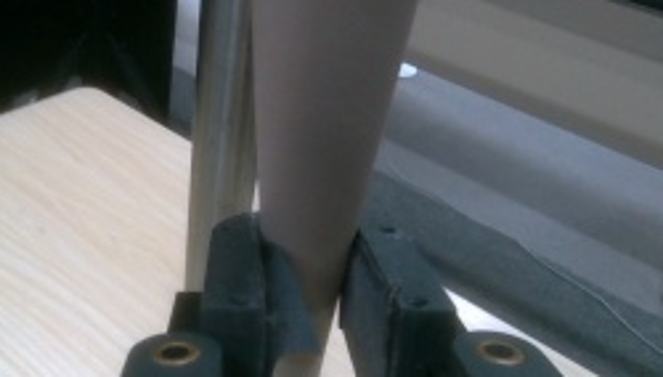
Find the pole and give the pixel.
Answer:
(218, 73)

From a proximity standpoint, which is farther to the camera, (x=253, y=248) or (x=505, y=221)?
(x=505, y=221)

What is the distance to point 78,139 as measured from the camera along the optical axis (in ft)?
1.91

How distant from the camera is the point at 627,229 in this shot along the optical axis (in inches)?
80.35

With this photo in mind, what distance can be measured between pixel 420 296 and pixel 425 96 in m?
2.49

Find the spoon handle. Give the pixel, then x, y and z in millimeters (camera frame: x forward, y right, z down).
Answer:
(324, 112), at (76, -1, -10)

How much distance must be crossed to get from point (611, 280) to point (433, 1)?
0.96 m

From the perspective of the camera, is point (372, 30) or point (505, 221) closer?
point (372, 30)

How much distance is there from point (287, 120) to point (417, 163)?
203.4cm

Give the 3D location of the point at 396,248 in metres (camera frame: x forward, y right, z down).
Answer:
(0.093, 0.010, 0.009)

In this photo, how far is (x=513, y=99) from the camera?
1732 mm

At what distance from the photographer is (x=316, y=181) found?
8.3 cm

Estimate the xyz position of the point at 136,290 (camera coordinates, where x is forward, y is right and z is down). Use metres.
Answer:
(0.445, -0.157, 0.082)

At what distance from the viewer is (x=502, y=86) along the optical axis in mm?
1721

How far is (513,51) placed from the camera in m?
1.66

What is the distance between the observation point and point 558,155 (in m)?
2.36

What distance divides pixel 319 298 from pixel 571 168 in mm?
2362

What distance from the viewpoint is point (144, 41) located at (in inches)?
56.59

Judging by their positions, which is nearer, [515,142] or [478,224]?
[478,224]
